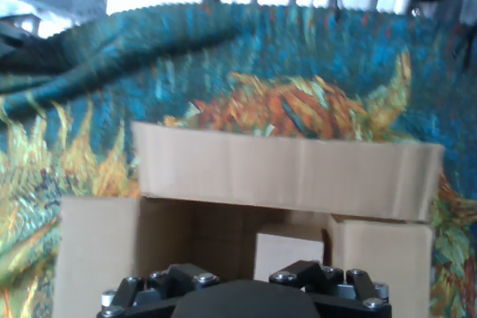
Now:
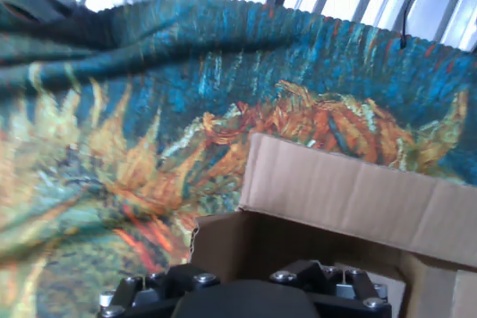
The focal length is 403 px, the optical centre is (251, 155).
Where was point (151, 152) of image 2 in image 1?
[121, 163]
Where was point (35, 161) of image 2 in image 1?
[14, 190]
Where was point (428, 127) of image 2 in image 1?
[377, 94]
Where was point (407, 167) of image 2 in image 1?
[363, 136]
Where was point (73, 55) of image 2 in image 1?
[34, 83]
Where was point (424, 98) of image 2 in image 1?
[369, 66]
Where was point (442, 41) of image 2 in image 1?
[376, 7]
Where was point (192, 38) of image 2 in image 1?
[138, 46]
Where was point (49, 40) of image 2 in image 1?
[10, 73]
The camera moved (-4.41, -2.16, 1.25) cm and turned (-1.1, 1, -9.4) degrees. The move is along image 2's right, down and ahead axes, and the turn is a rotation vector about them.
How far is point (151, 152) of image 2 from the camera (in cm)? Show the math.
Same point in image 1: (121, 163)
Lens distortion: small
With the camera's turn undone = (121, 163) rotated by (1.1, -1, 9.4) degrees = (114, 133)
Parallax in x = 114 - 151 = -37 px
Pixels from centre = 114 - 251 = -137 px
Depth = (focal length · move right - pixels from centre · move ahead) / parallax = (403 · (-4.41) - (-137) · 1.25) / (-37) = (-1777.23 - (-171.25)) / (-37) = -1605.98 / (-37) = 43.4 cm
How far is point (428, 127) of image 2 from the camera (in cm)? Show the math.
Same point in image 1: (377, 94)
Lens distortion: small
With the camera's turn undone = (377, 94) rotated by (1.1, -1, 9.4) degrees = (379, 107)
Parallax in x = 379 - 428 = -49 px
Pixels from centre = 379 - 251 = 128 px
Depth = (focal length · move right - pixels from centre · move ahead) / parallax = (403 · (-4.41) - 128 · 1.25) / (-49) = (-1777.23 - 160) / (-49) = -1937.23 / (-49) = 39.5 cm
